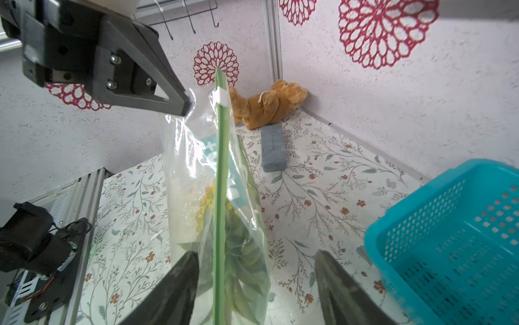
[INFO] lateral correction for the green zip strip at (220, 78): Left.
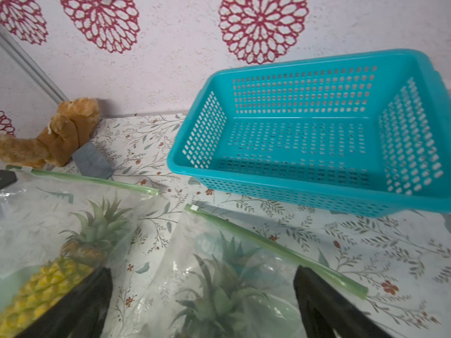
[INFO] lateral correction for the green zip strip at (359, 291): Right.
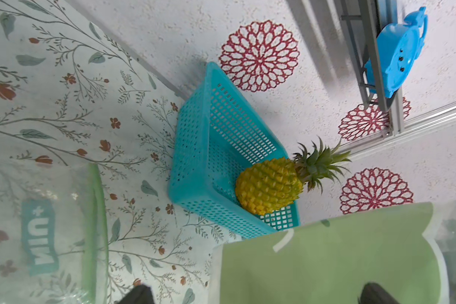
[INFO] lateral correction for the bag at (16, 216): Left.
